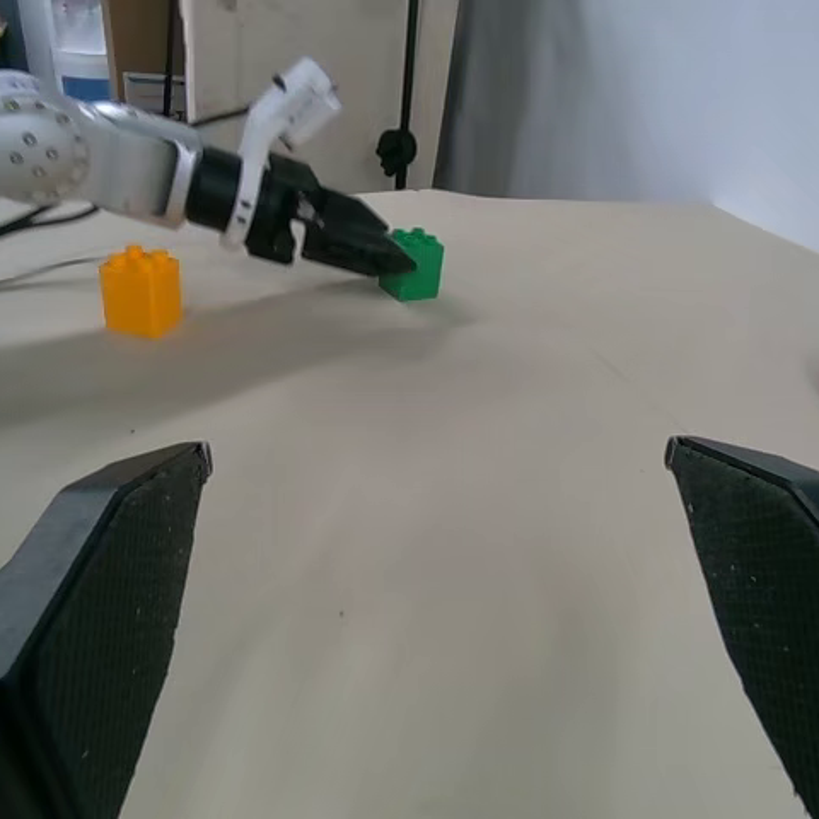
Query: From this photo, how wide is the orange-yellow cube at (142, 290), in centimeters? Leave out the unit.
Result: 4.0
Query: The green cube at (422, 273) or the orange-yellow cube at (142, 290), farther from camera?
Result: green cube
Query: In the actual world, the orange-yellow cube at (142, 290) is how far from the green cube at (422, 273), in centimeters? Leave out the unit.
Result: 17.9
